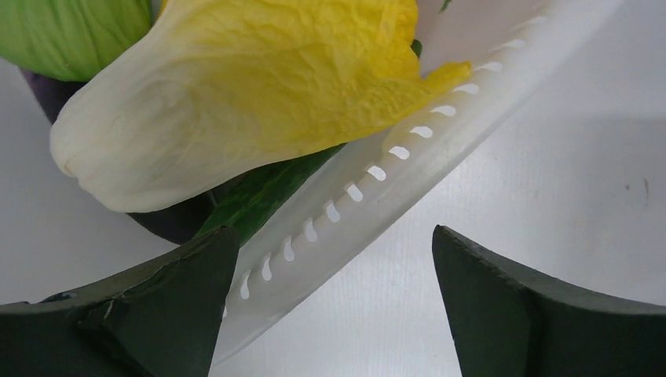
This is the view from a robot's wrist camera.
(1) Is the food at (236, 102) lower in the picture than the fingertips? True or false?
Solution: False.
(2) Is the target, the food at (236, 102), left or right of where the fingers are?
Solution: The answer is left.
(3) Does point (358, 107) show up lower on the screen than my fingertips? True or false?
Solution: False.
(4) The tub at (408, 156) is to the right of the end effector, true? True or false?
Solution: True
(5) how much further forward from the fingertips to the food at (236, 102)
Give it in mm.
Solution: Still 34 mm.
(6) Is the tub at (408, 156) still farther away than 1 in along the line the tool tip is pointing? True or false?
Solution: False
